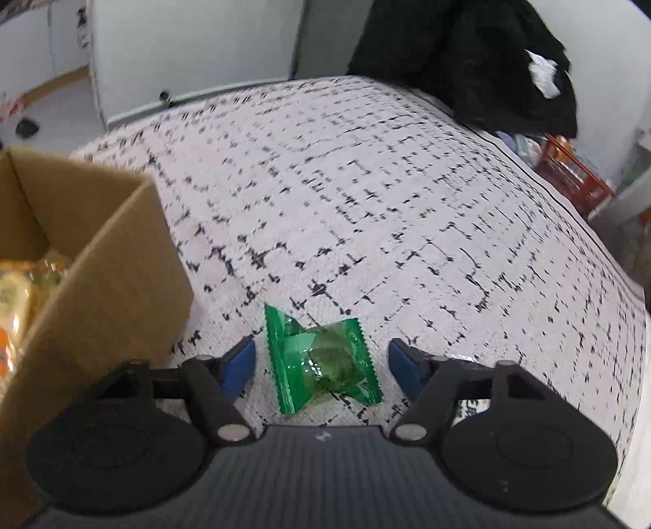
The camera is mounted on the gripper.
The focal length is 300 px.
[INFO] viewer distance to pixel [537, 329]: 20 cm
[INFO] pixel [299, 396] depth: 12 cm
[INFO] est. distance pixel [170, 294] to pixel [262, 276]: 7 cm
[INFO] depth gap pixel [313, 56] vs pixel [170, 294]: 101 cm
[INFO] camera depth of pixel [409, 167]: 29 cm
[INFO] real distance pixel [299, 396] to pixel [372, 107]: 36 cm
[INFO] pixel [372, 107] depth value: 35 cm
